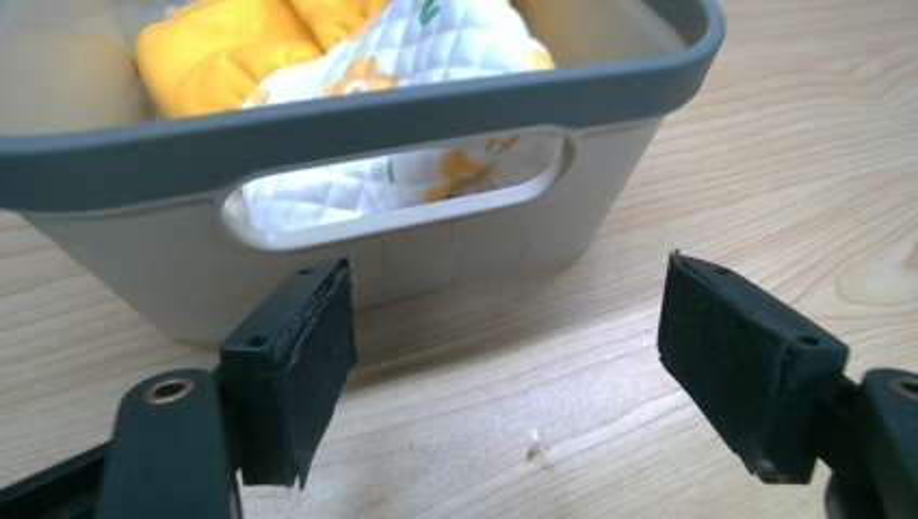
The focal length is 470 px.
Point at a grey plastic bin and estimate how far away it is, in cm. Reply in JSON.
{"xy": [122, 189], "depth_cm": 8.8}
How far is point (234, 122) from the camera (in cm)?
8.6
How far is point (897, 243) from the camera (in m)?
0.207
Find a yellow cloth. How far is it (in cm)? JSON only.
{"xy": [208, 52], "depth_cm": 19.5}
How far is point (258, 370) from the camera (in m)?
0.066
